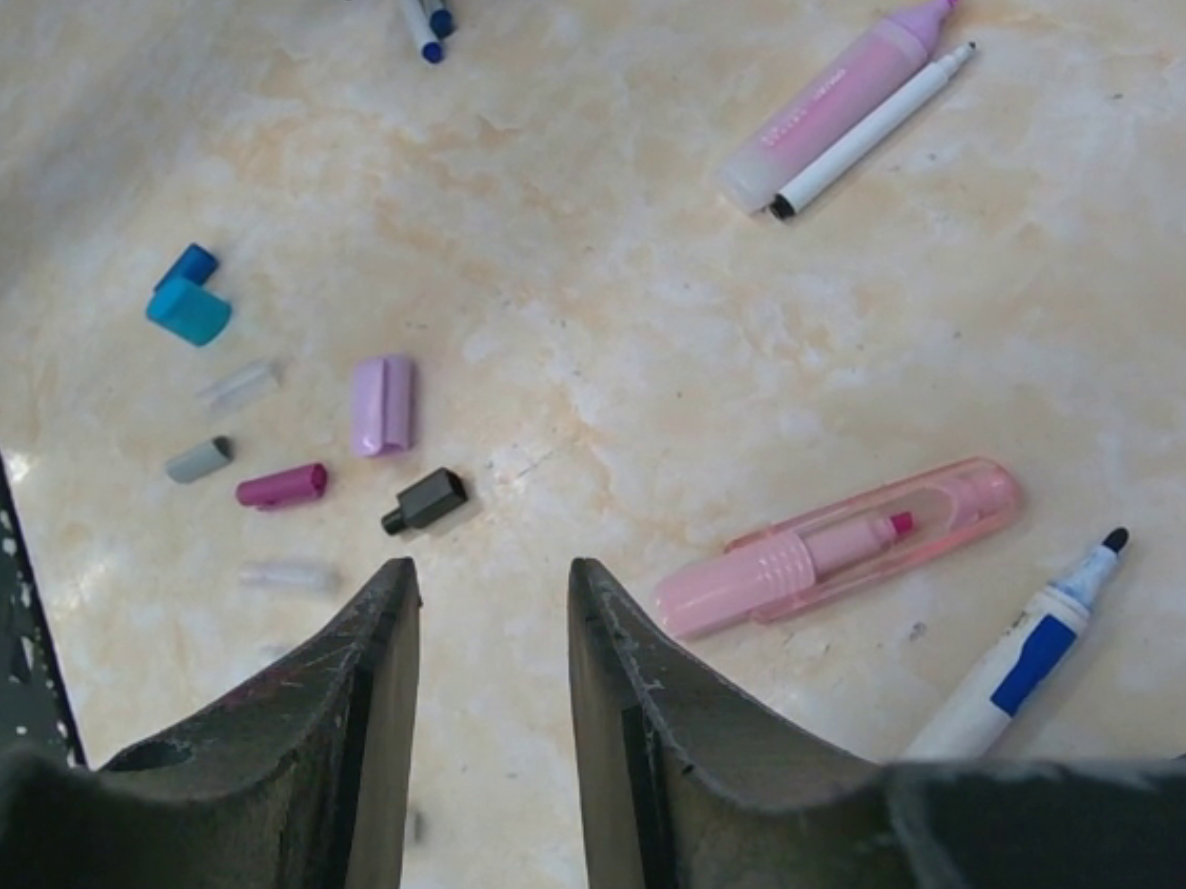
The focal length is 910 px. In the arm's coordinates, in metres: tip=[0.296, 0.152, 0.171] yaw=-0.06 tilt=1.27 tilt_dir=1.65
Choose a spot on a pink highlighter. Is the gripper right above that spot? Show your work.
Pink highlighter: pixel (831, 552)
Spot straight below the gripper: (714, 691)
Gap right in the image ≈ 0.041 m
Gap up in the image ≈ 0.037 m
Image right, in the arm's axes = (cos(yaw), sin(yaw)) = (cos(-0.06), sin(-0.06)) = (0.998, -0.060)
Image up, in the arm's axes = (-sin(yaw), cos(yaw)) = (0.060, 0.998)
Move = gap right × image right + gap up × image up = 0.041 × (0.998, -0.060) + 0.037 × (0.060, 0.998) = (0.043, 0.034) m
Goal = tip + move = (0.296, 0.152) + (0.043, 0.034) = (0.339, 0.186) m
Distance to move = √(0.043² + 0.034²) = 0.055 m
Lined up (within 0.02 m)? 0.055 ≥ 0.02, so no
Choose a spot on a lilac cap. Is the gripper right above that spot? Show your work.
Lilac cap: pixel (384, 373)
Spot straight below the gripper: (714, 691)
Gap right in the image ≈ -0.118 m
Gap up in the image ≈ 0.126 m
Image right, in the arm's axes = (cos(yaw), sin(yaw)) = (cos(-0.06), sin(-0.06)) = (0.998, -0.060)
Image up, in the arm's axes = (-sin(yaw), cos(yaw)) = (0.060, 0.998)
Move = gap right × image right + gap up × image up = -0.118 × (0.998, -0.060) + 0.126 × (0.060, 0.998) = (-0.110, 0.133) m
Goal = tip + move = (0.296, 0.152) + (-0.110, 0.133) = (0.186, 0.285) m
Distance to move = √((-0.110)² + 0.133²) = 0.173 m
Lined up (within 0.02 m)? 0.173 ≥ 0.02, so no
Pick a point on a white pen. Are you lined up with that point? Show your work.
White pen: pixel (862, 137)
Spot straight below the gripper: (714, 691)
Gap right in the image ≈ 0.069 m
Gap up in the image ≈ 0.178 m
Image right, in the arm's axes = (cos(yaw), sin(yaw)) = (cos(-0.06), sin(-0.06)) = (0.998, -0.060)
Image up, in the arm's axes = (-sin(yaw), cos(yaw)) = (0.060, 0.998)
Move = gap right × image right + gap up × image up = 0.069 × (0.998, -0.060) + 0.178 × (0.060, 0.998) = (0.080, 0.174) m
Goal = tip + move = (0.296, 0.152) + (0.080, 0.174) = (0.376, 0.326) m
Distance to move = √(0.080² + 0.174²) = 0.192 m
Lined up (within 0.02 m)? 0.192 ≥ 0.02, so no
